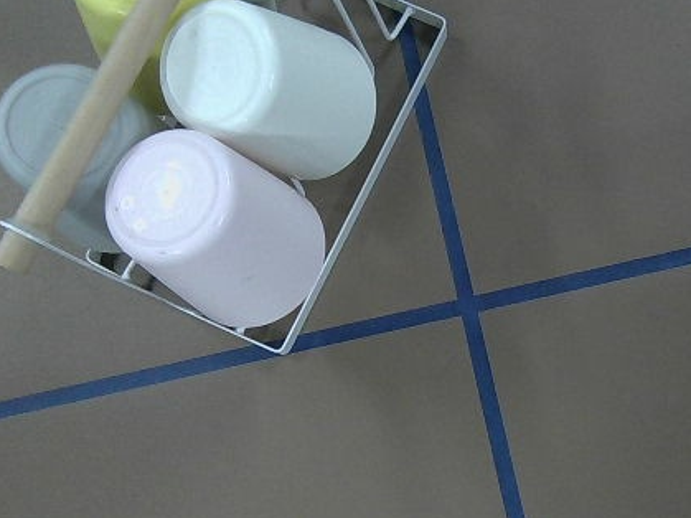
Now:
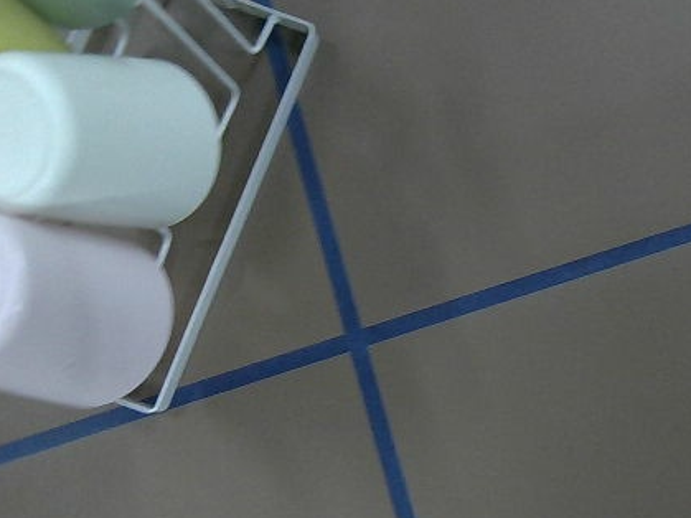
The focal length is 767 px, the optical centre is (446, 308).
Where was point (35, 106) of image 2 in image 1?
[250, 45]
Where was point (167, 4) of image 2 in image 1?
out of view
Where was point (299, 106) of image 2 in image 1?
[426, 91]
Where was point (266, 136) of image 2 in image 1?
[398, 113]
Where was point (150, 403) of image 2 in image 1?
[276, 345]
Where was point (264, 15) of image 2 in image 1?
[400, 7]
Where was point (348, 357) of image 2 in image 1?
[460, 320]
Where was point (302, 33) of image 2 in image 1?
[433, 27]
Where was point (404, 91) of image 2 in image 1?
[526, 84]
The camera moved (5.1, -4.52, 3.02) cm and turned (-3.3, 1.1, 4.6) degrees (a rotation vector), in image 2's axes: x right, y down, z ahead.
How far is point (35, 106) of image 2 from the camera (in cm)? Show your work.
In image 1: (250, 45)
Lens distortion: small
With the camera's turn undone = (250, 45) rotated by (3.3, -1.1, -4.6) degrees = (207, 11)
Disparity in x = 207 - 35 = 172 px
Pixels from centre = 207 - 446 = -239 px
Depth = (focal length * move right - pixels from centre * move ahead) / disparity = (767 * 5.1 - (-239) * 3.02) / 172 = (3911.7 - (-721.78)) / 172 = 4633.48 / 172 = 26.9 cm
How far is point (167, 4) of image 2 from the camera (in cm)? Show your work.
In image 1: out of view, so can't triangulate
Estimated depth ~ 44.2 cm
